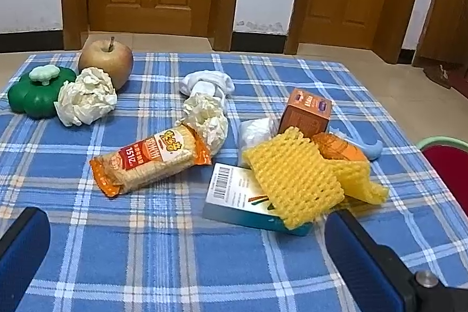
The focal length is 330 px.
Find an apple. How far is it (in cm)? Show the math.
Location: (106, 63)
Edge pixels: (82, 48), (131, 72)
Size in pixels = √((131 − 82)² + (72 − 48)²) = 55 px
Real size ≈ 6.8 cm
Distance = focal length × real size / size in pixels = 330 × 6.8 / 55 = 40.8 cm
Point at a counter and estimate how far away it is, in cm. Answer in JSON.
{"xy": [172, 297], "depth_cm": 19.6}
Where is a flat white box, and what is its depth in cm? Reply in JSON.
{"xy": [241, 198], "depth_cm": 25.1}
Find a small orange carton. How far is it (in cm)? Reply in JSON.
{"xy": [305, 111], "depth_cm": 32.4}
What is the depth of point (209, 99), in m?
0.318
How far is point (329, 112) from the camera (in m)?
0.326
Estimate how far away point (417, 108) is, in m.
1.591
